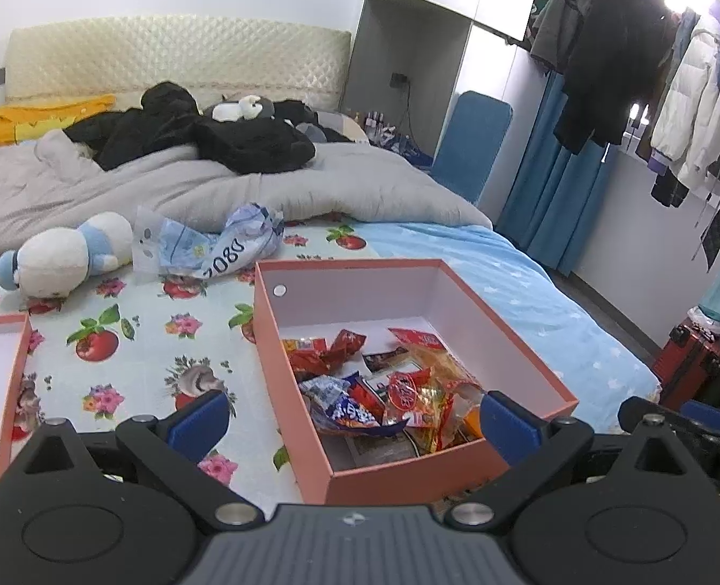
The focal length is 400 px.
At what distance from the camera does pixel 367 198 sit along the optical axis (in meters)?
0.977

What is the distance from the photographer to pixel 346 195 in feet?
3.116

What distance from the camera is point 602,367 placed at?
690 millimetres

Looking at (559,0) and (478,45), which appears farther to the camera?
(478,45)

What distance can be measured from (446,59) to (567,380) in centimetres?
186.2

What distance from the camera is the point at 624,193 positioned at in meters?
1.938

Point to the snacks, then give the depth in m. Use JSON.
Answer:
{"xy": [383, 389], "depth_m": 0.454}

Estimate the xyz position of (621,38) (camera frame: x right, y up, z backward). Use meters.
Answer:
(0.938, 0.917, -0.986)

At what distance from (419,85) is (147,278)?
1.978m

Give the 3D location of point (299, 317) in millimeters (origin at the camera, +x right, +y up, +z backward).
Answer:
(-93, -39, -612)

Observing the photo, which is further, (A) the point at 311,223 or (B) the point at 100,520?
(A) the point at 311,223

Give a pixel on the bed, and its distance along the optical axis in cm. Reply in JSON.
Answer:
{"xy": [142, 351], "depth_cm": 50.1}

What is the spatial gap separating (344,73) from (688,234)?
2.095 meters

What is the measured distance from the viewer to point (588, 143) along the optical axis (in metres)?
1.960

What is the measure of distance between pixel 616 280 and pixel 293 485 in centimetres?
237.9

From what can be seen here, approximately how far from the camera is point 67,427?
0.242 feet

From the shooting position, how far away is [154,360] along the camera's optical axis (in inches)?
19.49

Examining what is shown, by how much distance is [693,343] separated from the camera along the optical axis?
1.222 meters

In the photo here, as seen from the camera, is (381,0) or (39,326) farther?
(381,0)
